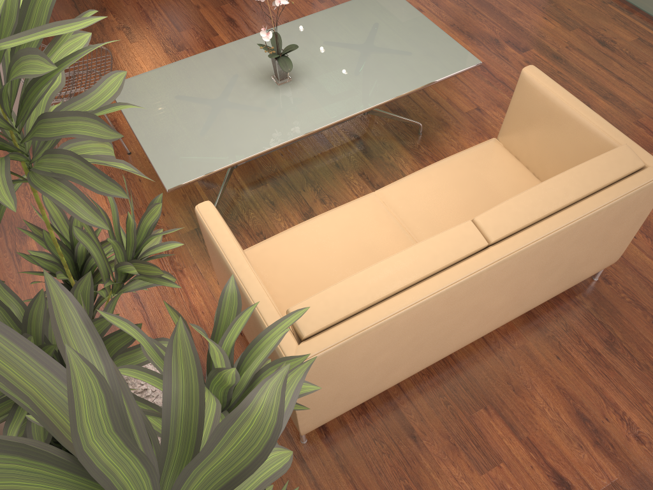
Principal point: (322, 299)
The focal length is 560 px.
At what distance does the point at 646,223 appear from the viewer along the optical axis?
3.17m

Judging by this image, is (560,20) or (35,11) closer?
(35,11)

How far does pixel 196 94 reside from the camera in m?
3.06

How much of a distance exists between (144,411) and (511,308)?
71.6 inches

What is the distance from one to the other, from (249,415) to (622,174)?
2207 mm

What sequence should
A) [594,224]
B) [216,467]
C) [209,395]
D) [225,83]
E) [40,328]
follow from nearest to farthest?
[216,467]
[209,395]
[40,328]
[594,224]
[225,83]

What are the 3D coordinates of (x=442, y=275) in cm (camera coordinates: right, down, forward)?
(44, -9, 205)

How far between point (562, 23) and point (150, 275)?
403 cm

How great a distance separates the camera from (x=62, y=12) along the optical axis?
4.60m

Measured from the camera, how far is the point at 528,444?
2.50 meters

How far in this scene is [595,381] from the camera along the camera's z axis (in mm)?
2657

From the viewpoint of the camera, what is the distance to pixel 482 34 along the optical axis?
4214mm

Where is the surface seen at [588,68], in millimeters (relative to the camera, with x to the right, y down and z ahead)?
(1869, -1619, 3945)

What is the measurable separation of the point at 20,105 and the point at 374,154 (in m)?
2.49

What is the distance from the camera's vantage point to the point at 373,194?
2815 millimetres

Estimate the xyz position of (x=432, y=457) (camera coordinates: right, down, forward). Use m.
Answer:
(0.48, 0.70, 2.49)

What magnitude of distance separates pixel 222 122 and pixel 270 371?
1986mm

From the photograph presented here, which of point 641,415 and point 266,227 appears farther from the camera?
point 266,227

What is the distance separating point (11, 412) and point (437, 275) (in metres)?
1.42

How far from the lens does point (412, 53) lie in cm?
318

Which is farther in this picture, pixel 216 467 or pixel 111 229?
pixel 111 229

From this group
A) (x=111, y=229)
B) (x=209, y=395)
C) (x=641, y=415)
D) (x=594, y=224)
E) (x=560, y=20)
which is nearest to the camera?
(x=209, y=395)

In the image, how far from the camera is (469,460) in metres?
2.48
